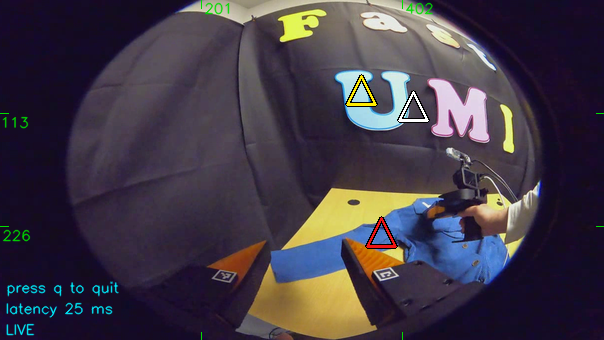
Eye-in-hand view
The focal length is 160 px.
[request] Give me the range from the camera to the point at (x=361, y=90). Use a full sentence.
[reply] The picture puts the point at (x=361, y=90) at a depth of 57.0 cm.
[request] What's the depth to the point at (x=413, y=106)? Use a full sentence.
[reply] The camera is separated from the point at (x=413, y=106) by 50.4 cm.
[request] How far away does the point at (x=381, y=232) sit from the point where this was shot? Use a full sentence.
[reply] By my estimate, the point at (x=381, y=232) is 41.2 cm from the camera.
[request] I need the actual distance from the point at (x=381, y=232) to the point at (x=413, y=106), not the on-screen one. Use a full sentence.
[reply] The point at (x=381, y=232) and the point at (x=413, y=106) sit about 58.5 cm from each other.
